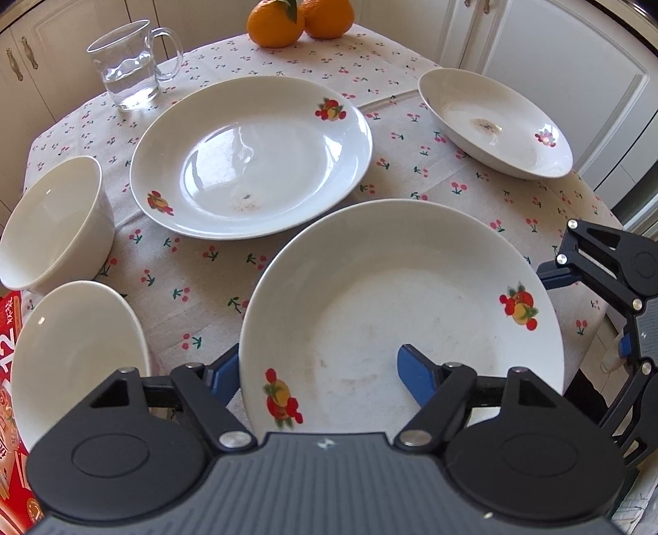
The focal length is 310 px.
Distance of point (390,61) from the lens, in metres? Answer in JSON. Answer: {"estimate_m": 0.327}
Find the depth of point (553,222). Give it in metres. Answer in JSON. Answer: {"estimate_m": 0.220}
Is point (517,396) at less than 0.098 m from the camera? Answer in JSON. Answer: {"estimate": true}
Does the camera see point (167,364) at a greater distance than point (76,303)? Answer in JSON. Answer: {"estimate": true}
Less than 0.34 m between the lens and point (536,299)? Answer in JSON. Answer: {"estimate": true}
